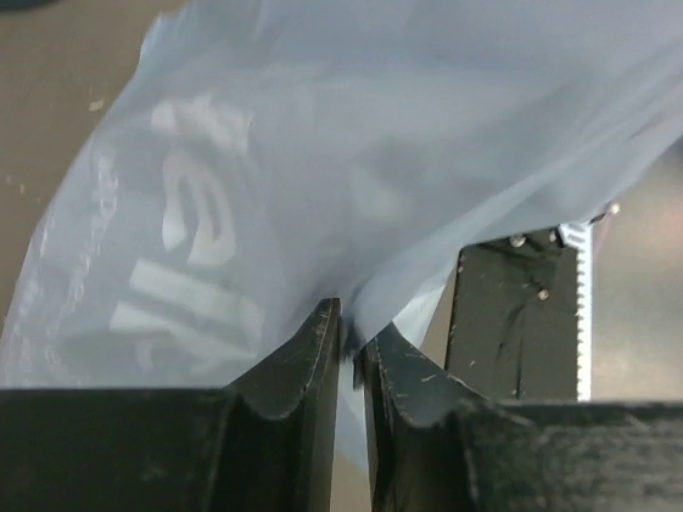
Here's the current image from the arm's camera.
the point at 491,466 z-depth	0.031 meters.
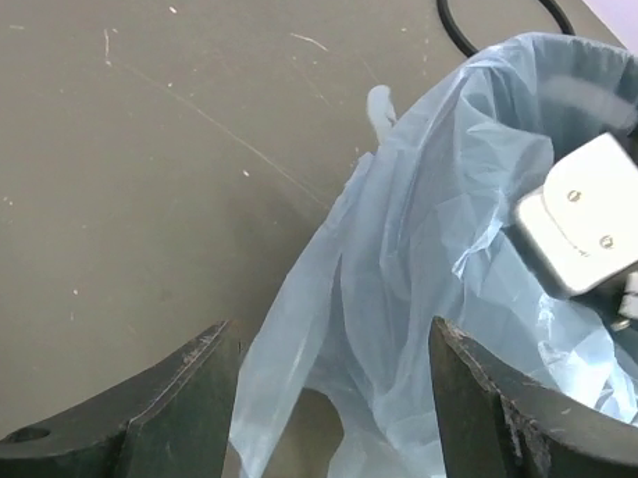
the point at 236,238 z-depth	0.445 meters.
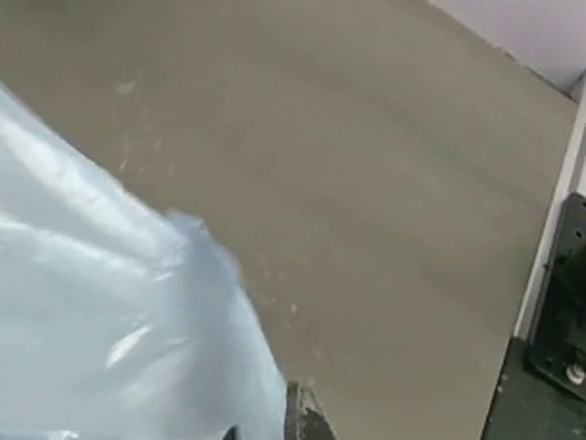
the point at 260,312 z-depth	0.442 meters.
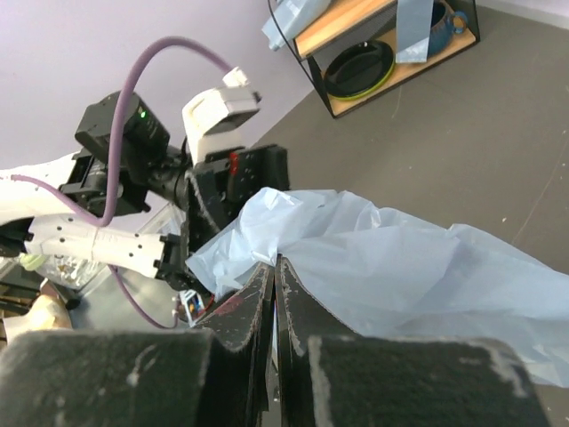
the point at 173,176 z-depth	0.347 meters.
